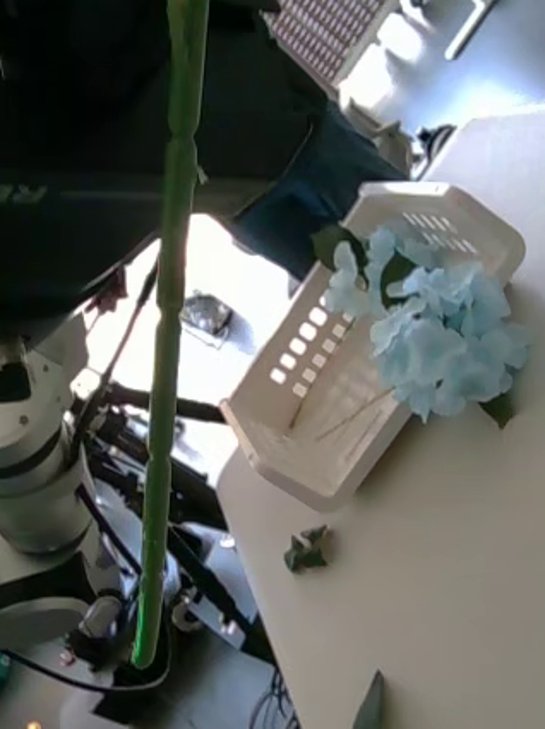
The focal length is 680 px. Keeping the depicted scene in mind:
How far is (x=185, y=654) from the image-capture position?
2413 millimetres

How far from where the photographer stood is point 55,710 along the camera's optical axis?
3.117 m

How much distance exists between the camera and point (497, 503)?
59.1 centimetres

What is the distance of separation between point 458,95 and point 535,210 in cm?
253.6

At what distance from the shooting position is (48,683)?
3407 millimetres

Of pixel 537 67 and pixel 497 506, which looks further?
pixel 537 67

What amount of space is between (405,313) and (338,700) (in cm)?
37.5

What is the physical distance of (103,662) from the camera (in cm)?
251.0

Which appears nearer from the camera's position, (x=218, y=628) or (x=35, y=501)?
(x=35, y=501)

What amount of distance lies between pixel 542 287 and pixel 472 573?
306 millimetres

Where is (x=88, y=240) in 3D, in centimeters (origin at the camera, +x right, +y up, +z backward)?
(-4.7, 3.2, -17.3)

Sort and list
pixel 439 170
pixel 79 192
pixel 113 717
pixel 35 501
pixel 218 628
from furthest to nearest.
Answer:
1. pixel 113 717
2. pixel 218 628
3. pixel 439 170
4. pixel 35 501
5. pixel 79 192

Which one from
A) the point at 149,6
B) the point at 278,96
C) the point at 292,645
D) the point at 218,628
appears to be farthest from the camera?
the point at 218,628

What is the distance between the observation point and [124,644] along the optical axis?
247.6 centimetres

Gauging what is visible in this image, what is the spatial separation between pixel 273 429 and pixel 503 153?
18.51 inches

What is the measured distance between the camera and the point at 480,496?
613 mm

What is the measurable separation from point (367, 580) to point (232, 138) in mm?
588

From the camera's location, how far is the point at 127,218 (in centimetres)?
16.9

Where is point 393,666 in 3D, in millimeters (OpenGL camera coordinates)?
(107, -267, -583)

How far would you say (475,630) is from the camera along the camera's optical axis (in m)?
0.534

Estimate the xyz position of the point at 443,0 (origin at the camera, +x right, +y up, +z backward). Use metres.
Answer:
(0.927, 1.984, -3.899)

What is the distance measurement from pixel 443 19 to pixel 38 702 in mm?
4202

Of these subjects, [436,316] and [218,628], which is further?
[218,628]
